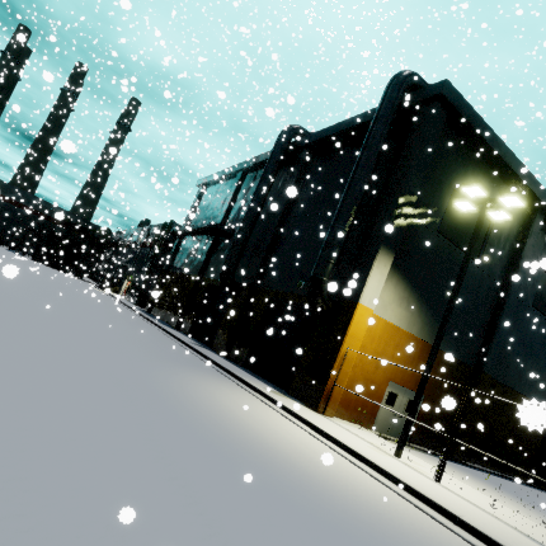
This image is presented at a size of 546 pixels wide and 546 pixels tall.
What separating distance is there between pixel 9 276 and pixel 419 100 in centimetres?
1958

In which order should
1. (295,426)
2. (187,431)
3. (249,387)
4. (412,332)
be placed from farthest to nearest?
(412,332) > (249,387) > (295,426) > (187,431)

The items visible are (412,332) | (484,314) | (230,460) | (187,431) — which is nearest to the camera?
(230,460)

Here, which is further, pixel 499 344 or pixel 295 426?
pixel 499 344

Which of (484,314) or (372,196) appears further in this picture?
(484,314)

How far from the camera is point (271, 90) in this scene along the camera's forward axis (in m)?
8.03

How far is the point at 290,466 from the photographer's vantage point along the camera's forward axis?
822 cm

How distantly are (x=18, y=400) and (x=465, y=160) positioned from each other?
21802 mm

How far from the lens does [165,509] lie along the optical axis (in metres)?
4.47

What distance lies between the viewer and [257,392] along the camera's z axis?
1664 cm

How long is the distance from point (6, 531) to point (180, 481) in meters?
2.51

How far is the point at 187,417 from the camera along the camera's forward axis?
8759 mm

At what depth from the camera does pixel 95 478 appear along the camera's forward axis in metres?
4.51

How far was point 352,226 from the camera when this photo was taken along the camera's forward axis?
62.1 ft

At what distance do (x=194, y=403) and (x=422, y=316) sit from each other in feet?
44.9

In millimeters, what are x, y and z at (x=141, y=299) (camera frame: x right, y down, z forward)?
(-15370, 3137, 47123)

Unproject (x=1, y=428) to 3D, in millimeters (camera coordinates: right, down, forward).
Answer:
(-3276, 1887, 4767)

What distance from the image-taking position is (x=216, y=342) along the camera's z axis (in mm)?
27754

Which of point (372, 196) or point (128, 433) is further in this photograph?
point (372, 196)

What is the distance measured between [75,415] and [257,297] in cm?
1976

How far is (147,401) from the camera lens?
8696 millimetres

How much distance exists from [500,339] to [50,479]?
79.6ft

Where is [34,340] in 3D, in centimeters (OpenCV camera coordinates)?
(-597, 172, 1002)
